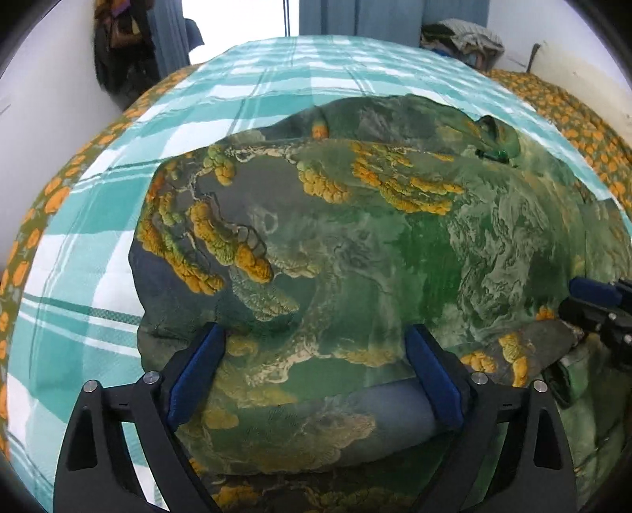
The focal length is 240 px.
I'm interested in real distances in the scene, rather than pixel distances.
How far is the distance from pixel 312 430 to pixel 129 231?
0.659 ft

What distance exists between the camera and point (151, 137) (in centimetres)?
25.6

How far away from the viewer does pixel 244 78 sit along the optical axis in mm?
387

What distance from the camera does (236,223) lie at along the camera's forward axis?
0.11 metres

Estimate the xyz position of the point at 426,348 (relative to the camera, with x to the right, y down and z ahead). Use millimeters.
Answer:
(46, 35, 86)

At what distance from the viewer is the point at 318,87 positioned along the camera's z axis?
32.4 centimetres

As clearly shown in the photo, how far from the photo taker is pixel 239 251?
0.348ft

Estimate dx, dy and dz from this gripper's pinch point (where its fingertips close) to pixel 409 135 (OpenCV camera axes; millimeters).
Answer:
(86, -148, 52)

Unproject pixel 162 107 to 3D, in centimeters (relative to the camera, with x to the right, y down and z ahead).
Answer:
(-29.7, -30.6, 33.8)

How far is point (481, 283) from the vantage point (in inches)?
4.22

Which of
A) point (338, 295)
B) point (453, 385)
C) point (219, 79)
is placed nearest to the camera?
point (453, 385)

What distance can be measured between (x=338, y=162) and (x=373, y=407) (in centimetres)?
11.7

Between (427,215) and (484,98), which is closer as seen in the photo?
(427,215)

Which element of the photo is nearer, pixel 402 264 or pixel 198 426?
pixel 198 426

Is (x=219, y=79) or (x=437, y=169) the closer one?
(x=437, y=169)

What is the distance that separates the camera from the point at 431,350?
0.08 metres

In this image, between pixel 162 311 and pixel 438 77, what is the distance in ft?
2.73

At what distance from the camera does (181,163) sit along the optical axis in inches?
4.53

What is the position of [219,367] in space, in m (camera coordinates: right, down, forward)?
(-0.042, 0.047, 0.095)

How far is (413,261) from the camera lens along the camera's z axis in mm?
107

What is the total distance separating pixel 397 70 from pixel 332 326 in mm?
690

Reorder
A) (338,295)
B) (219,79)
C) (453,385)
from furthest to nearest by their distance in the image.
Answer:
1. (219,79)
2. (338,295)
3. (453,385)

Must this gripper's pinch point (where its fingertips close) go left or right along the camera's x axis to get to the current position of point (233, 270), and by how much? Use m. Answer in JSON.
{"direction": "left", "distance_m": 0.035}

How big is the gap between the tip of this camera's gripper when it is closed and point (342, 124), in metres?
0.16

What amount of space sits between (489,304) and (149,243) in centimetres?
18.4

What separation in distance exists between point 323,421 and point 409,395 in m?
0.04

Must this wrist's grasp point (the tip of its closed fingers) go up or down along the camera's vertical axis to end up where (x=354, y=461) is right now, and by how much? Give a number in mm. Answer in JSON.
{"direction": "down", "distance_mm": 45}
